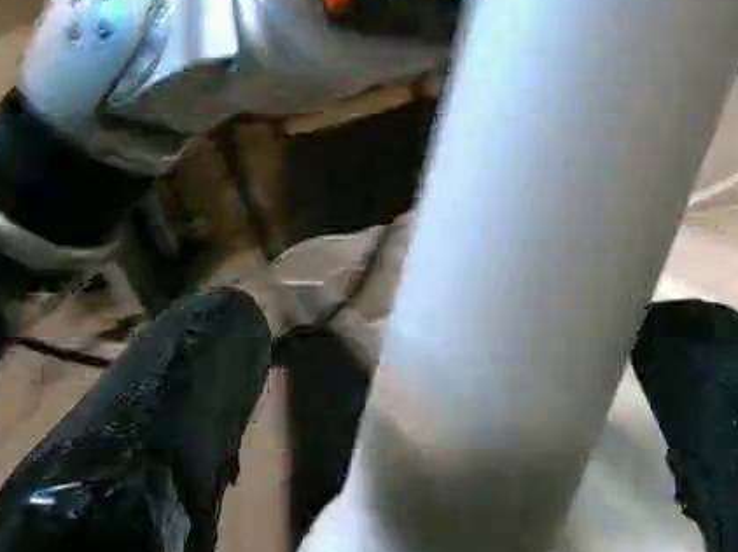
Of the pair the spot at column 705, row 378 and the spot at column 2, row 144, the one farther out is the spot at column 2, row 144.
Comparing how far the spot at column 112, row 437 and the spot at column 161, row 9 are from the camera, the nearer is the spot at column 112, row 437.
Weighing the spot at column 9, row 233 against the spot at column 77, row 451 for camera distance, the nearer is the spot at column 77, row 451.
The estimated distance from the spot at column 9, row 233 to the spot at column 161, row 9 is 4.3 inches.
